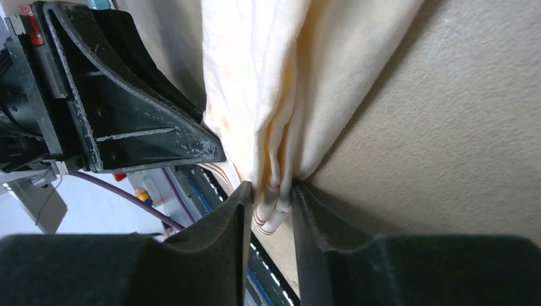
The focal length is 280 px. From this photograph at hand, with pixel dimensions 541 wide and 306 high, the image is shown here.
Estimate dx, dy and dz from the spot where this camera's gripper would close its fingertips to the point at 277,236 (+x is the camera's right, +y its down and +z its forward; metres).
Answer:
(0.003, 0.044, 0.060)

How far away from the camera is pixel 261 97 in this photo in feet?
0.329

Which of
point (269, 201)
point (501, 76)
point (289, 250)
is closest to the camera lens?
point (501, 76)

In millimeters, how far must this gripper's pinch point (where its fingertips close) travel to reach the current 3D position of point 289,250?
77

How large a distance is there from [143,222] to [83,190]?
0.647 meters

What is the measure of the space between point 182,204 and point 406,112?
1.451 ft

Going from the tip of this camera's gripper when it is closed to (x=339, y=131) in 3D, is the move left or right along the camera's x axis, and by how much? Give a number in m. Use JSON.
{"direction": "right", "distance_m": 0.025}

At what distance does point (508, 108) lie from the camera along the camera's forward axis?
0.062 meters

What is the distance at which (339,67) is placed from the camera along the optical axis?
83 mm

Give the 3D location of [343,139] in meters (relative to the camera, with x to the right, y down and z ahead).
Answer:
(0.027, -0.007, 0.109)

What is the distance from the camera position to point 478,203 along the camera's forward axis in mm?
76

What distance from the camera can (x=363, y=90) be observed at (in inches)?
3.34

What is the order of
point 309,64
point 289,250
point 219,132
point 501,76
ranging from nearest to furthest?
point 501,76
point 309,64
point 219,132
point 289,250

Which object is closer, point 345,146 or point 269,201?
point 345,146

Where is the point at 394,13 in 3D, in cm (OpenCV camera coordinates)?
(2.9, -3.6, 6.8)

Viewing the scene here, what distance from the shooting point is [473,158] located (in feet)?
0.237

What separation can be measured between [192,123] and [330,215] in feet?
0.373

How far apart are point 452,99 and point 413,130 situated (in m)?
0.015

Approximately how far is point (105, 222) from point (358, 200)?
2.852 metres

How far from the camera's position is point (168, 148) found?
7.13 inches

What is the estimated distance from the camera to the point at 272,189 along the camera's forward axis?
0.133m

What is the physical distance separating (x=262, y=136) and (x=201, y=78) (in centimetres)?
11.2

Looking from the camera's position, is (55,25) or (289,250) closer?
(55,25)

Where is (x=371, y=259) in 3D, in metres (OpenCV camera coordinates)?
(0.013, 0.014, 0.039)

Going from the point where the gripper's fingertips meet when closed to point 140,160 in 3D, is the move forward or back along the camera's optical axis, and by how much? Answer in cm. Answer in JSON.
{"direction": "forward", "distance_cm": 3.7}

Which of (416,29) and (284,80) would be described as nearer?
(416,29)

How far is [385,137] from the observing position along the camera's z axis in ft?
0.302
